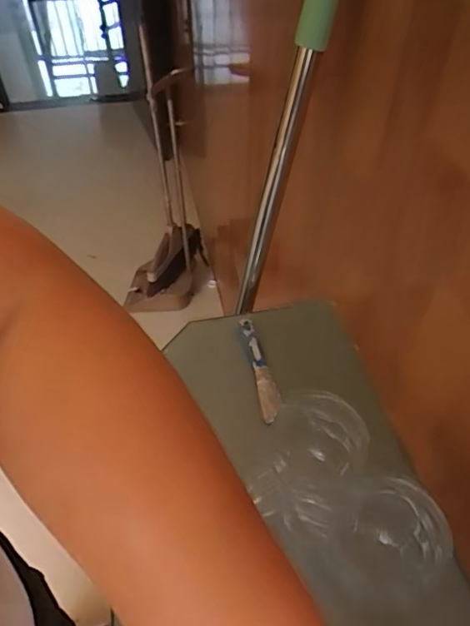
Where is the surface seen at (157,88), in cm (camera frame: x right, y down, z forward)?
(-21.7, -63.2, 135.3)

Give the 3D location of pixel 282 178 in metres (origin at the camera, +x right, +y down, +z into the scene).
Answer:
(0.056, -0.161, 0.577)

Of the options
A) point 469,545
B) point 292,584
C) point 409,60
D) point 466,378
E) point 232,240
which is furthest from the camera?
point 232,240

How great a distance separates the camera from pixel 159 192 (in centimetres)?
169.3

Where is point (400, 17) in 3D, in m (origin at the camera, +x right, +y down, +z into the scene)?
(0.145, -0.259, 0.422)

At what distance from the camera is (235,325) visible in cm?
59.0

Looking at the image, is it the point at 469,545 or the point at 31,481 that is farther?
the point at 469,545

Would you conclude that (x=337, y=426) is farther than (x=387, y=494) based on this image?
Yes

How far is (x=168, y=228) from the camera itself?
1.70m

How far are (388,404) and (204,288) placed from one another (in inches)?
54.09

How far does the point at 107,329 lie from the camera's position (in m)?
0.22

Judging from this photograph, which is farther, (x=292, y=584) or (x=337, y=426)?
(x=337, y=426)

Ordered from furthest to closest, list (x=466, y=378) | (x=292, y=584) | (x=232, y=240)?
(x=232, y=240) > (x=466, y=378) > (x=292, y=584)

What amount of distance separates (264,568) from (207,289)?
5.496 ft

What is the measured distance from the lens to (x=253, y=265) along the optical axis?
64.4 cm

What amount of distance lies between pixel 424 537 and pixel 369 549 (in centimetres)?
5.6

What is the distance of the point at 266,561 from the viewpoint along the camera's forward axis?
0.606 feet

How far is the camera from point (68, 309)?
0.698 feet

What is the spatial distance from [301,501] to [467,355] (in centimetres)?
16.8

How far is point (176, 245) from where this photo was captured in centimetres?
168.4

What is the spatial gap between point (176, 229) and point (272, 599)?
1595 millimetres

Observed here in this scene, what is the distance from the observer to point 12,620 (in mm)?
329
